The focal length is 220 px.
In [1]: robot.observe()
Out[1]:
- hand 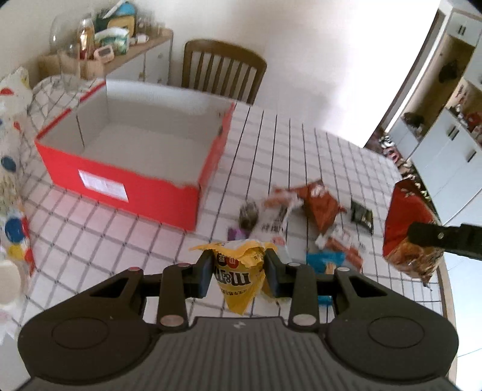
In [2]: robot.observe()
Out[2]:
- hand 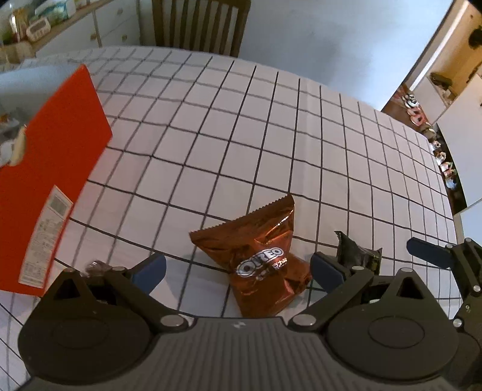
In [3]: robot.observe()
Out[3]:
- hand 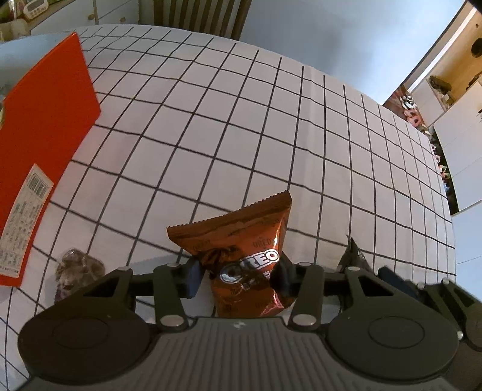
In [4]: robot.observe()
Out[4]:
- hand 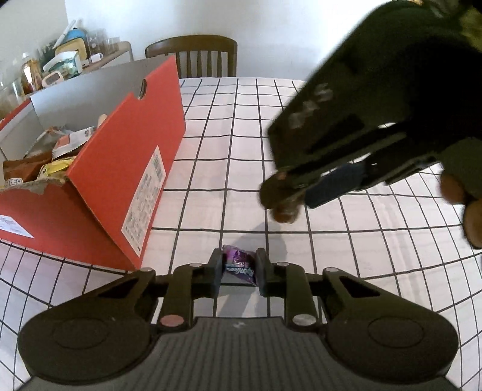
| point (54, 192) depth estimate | 3.3 inches |
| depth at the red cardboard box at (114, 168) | 4.9 inches |
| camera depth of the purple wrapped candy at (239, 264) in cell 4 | 5.4 inches |
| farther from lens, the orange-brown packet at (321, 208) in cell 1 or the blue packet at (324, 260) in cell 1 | The orange-brown packet |
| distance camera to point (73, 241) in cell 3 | 5.9 inches |
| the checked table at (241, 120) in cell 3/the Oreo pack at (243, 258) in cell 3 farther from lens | The checked table |
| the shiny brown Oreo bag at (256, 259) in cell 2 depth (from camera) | 5.8 inches |
